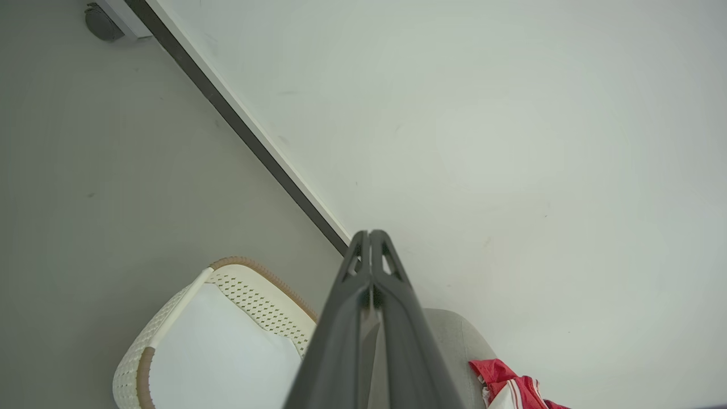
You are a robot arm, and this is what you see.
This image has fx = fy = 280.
[request] What's the depth of the spot at pixel (267,151) in this frame in m?
[reply] about 0.75 m
[request] Which sits further from the lens, the spot at pixel (190,351) or the spot at pixel (540,175)?
[reply] the spot at pixel (540,175)
[request] Of the two, the spot at pixel (667,342) and the spot at pixel (565,261), which is closest to the camera?
[reply] the spot at pixel (565,261)
[request] What is the distance between the camera and the spot at pixel (638,339) in m?
[reply] about 0.95 m
[request] Is the camera more than 0.3 m away from the spot at pixel (136,270)?
[reply] yes
[request] what is distance between the spot at pixel (638,339) and the spot at pixel (267,151)
Answer in m.
[reply] about 1.42 m
[request] Find the distance between the spot at pixel (540,175) and the spot at pixel (136,270). Answer in m.
[reply] about 0.86 m
